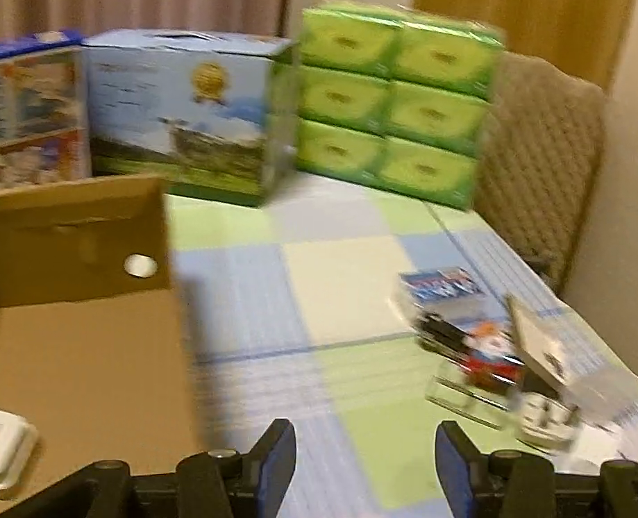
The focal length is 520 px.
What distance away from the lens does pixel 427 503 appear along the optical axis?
0.337m

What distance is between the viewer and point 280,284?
54.4 centimetres

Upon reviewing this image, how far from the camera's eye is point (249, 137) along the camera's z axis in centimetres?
61.9

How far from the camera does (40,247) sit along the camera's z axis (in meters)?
0.440

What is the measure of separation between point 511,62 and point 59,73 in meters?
0.713

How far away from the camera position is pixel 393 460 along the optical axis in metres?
0.370

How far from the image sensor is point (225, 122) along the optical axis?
2.008 feet

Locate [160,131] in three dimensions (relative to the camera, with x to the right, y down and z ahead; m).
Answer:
(-0.205, -0.165, 0.633)

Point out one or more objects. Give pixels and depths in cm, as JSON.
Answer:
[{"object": "cardboard box", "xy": [55, 198], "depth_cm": 42.0}]

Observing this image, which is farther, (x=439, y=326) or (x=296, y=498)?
(x=439, y=326)

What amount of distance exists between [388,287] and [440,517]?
275mm

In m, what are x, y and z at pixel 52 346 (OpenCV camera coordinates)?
(-0.248, 0.075, 0.430)

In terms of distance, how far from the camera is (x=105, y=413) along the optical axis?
1.234 feet

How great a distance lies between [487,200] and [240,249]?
0.539 m

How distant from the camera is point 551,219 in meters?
0.997

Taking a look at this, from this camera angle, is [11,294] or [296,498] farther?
[11,294]

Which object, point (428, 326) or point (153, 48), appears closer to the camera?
point (428, 326)

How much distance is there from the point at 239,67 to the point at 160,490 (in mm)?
553
